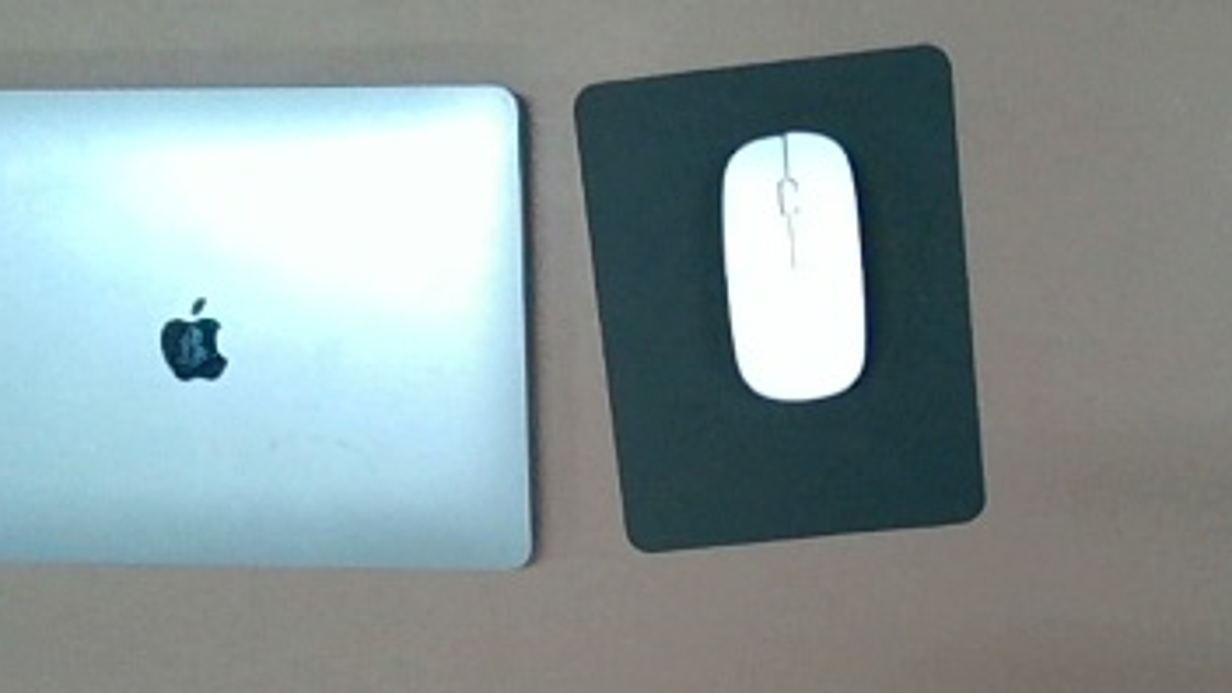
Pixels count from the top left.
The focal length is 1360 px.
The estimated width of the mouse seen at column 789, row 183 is 59 millimetres.
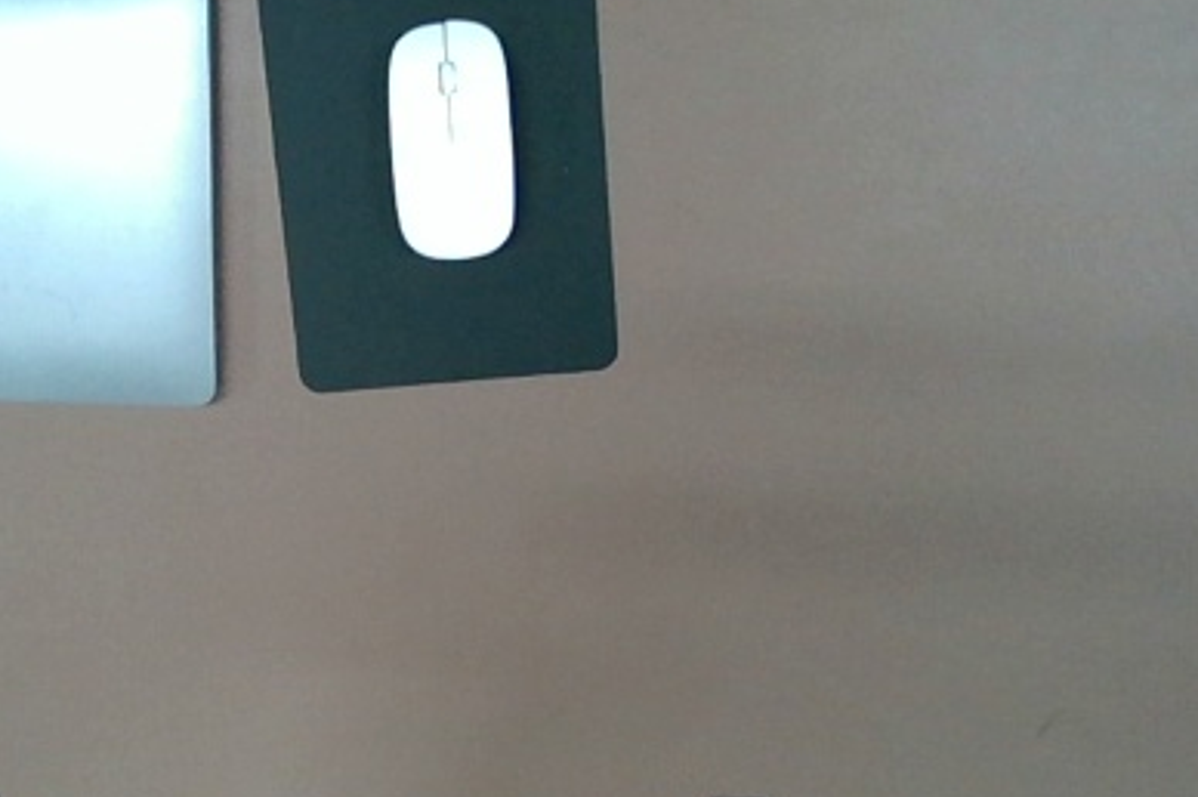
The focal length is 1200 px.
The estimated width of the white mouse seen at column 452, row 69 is 59 millimetres.
